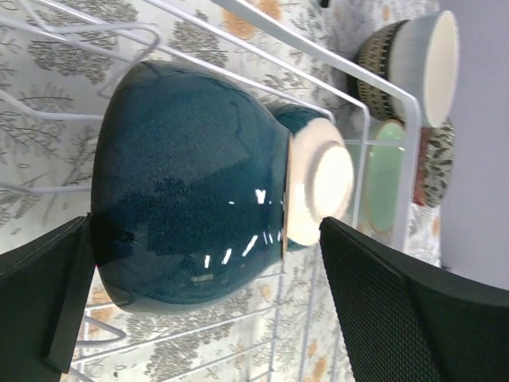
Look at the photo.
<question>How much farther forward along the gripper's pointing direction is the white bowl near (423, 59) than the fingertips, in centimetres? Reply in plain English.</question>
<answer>Depth-wise, along the approach, the white bowl near (423, 59) lies in front of the fingers by 22.6 cm.</answer>
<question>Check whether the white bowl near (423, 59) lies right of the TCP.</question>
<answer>yes</answer>
